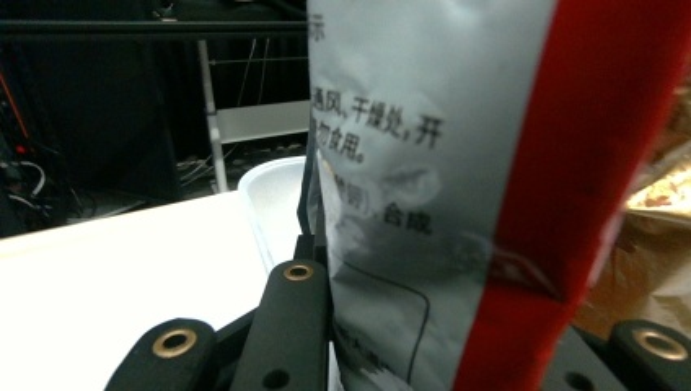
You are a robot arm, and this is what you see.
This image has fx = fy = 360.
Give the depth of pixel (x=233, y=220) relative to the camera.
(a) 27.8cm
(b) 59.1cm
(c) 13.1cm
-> a
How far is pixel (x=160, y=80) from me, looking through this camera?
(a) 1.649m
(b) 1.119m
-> b
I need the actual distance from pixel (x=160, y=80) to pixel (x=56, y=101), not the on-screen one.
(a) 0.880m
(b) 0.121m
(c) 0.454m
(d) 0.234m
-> c
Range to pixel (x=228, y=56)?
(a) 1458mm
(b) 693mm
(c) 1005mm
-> a
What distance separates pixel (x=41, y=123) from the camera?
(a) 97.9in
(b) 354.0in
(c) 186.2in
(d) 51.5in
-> d
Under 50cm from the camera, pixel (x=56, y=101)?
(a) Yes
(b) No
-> b
